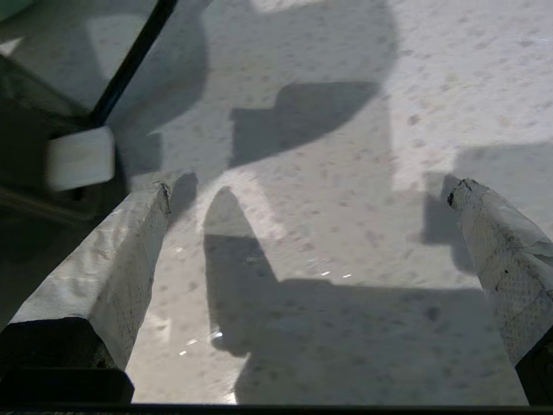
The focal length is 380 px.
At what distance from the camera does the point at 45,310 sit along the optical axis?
7.8 cm

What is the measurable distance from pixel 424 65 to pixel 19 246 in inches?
6.42

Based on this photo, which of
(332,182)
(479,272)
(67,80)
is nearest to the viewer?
(479,272)

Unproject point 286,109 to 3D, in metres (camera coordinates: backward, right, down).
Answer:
(-0.162, 0.004, -0.043)

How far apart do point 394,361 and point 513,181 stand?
0.08 metres

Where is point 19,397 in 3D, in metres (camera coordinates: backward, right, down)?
(-0.064, -0.044, 0.033)

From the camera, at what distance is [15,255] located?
0.403 feet

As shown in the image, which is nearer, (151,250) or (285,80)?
(151,250)

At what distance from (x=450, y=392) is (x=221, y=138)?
0.13 m

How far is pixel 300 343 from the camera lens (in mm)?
134

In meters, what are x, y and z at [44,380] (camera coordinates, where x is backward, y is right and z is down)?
(-0.066, -0.042, 0.031)

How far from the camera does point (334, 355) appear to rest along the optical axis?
0.13m

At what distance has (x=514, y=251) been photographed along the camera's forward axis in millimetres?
94

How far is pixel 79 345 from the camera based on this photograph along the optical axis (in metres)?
0.07

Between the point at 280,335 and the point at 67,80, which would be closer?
the point at 280,335

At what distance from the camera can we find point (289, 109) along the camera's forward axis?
162mm

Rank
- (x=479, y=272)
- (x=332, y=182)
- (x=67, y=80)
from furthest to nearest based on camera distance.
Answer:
(x=67, y=80)
(x=332, y=182)
(x=479, y=272)

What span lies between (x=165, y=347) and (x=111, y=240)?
64 millimetres

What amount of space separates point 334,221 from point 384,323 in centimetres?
4.1

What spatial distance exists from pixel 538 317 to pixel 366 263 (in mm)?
59

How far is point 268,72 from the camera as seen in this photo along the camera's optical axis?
170mm

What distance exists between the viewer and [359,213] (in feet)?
0.46

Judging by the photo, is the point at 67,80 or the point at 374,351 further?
the point at 67,80
